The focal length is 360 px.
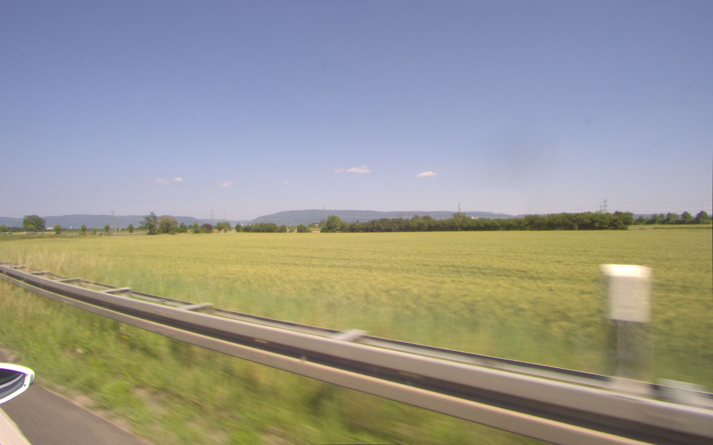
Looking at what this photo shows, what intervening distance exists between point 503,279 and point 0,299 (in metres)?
15.6

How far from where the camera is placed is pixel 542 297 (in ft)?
32.8

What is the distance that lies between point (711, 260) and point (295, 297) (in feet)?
87.4

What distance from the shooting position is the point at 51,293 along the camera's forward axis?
5886 mm

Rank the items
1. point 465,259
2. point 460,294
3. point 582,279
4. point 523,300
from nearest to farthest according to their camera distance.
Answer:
point 523,300
point 460,294
point 582,279
point 465,259

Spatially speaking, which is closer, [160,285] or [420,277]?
[160,285]

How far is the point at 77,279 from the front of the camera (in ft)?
20.5

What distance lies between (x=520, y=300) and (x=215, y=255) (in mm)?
26325

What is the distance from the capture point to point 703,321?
731 centimetres

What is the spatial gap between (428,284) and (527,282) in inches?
185

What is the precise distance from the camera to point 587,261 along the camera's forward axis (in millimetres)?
21992

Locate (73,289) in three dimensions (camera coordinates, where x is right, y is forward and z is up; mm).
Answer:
(-4004, 5155, -818)

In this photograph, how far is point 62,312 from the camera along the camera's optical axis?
214 inches

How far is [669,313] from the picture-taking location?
810 cm

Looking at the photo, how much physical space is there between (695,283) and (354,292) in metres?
14.0

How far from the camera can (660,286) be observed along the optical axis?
14045mm

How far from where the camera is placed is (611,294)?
35.7 feet

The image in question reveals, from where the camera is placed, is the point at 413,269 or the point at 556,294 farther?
the point at 413,269

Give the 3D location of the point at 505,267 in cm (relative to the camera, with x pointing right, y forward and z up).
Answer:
(779, 1910, -191)

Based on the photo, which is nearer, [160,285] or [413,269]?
[160,285]

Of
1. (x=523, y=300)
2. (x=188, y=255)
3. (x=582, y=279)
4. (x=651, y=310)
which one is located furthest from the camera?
(x=188, y=255)

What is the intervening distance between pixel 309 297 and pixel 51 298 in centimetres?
536

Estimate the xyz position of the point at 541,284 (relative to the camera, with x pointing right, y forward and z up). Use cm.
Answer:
(668, 1318, -194)
